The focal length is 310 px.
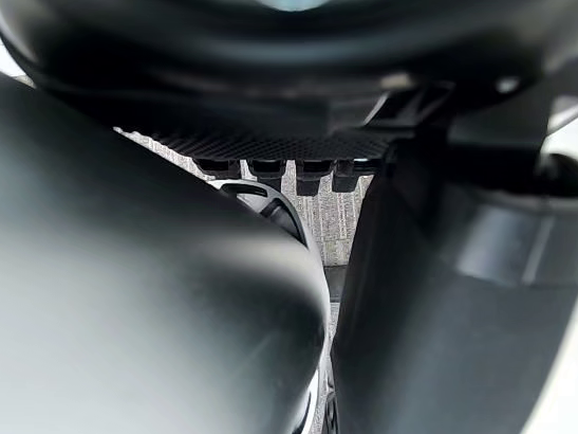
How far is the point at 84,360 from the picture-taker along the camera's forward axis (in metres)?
0.041

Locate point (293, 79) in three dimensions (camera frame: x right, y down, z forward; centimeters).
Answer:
(0.1, -2.1, 5.0)

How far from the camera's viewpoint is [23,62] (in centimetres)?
5.5

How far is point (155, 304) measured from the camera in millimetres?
50

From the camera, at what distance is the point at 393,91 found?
5.1 centimetres

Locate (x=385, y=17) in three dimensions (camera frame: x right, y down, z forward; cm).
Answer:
(1.2, -2.5, 4.2)

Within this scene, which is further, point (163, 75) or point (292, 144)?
point (292, 144)

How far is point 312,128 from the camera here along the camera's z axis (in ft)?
0.213

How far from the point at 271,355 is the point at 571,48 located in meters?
0.069

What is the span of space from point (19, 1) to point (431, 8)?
5.5 cm

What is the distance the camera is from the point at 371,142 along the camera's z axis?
7.0cm

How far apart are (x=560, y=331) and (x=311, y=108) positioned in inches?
1.94

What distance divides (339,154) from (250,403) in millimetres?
59

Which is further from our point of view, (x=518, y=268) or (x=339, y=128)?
(x=339, y=128)

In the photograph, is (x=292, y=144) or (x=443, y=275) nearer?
(x=443, y=275)

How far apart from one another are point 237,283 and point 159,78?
3.8 cm

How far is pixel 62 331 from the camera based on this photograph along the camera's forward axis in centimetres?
4.1

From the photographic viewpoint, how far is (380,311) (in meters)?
0.054

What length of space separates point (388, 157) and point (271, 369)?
0.049 meters

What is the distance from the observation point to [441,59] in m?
0.046

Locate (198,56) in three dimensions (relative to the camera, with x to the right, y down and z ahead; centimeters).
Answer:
(-1.3, -2.4, 4.8)
